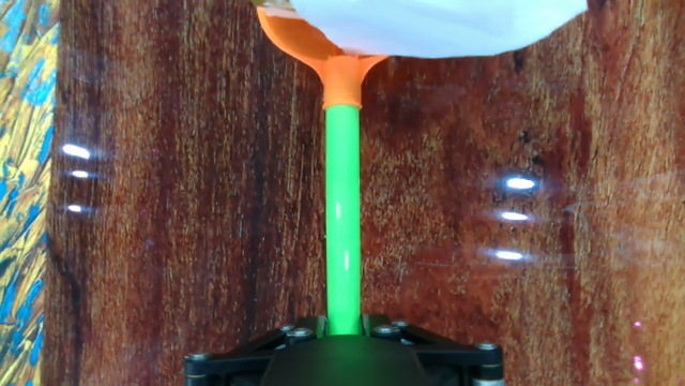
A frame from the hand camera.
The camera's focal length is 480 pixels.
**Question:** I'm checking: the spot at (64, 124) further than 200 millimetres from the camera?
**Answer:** Yes

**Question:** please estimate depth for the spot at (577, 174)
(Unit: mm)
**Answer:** 353 millimetres

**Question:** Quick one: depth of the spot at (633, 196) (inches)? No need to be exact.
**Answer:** 14 inches

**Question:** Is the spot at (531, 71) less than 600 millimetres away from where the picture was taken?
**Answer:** Yes

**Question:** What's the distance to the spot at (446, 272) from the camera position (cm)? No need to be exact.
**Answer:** 36 centimetres

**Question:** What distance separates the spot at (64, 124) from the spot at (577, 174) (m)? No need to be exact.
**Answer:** 0.38 metres

